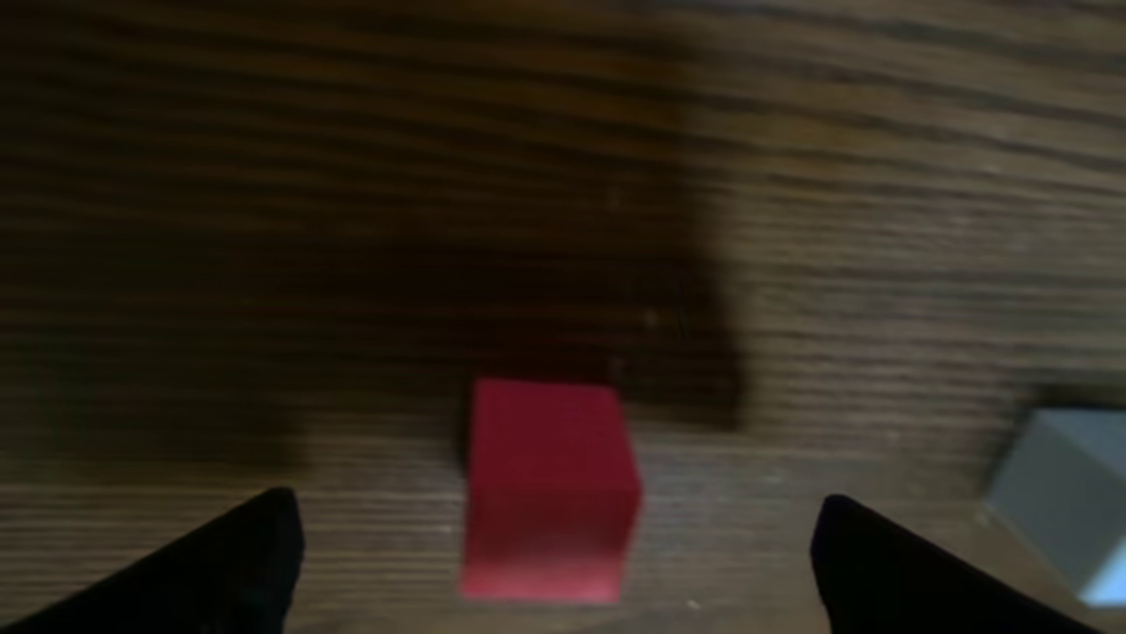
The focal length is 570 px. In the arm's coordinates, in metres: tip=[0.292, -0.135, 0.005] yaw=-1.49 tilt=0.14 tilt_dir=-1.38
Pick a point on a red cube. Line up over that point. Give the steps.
Red cube: at (553, 467)
Going straight down, the gripper lands at: (551, 529)
Gap right in the image ≈ -0.001 m
Gap up in the image ≈ 0.017 m
Image right, in the arm's axes = (cos(yaw), sin(yaw)) = (cos(-1.49), sin(-1.49)) = (0.081, -0.997)
Image up, in the arm's axes = (-sin(yaw), cos(yaw)) = (0.997, 0.081)
Move = gap right · image right + gap up · image up = -0.001 · (0.081, -0.997) + 0.017 · (0.997, 0.081) = (0.017, 0.002) m
New position = tip + move = (0.292, -0.135) + (0.017, 0.002) = (0.309, -0.133) m
Distance to move = √(0.017² + 0.002²) = 0.017 m
Lined up already (within 0.02 m)? 0.017 < 0.02, so yes
